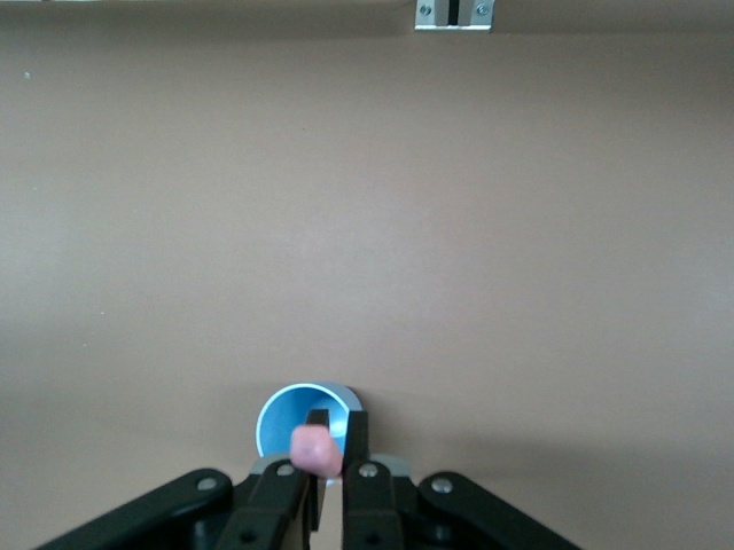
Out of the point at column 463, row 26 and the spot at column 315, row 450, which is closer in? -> The spot at column 315, row 450.
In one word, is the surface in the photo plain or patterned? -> Plain
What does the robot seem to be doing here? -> Holding a small pink object near a blue cup
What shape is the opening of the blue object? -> It is round.
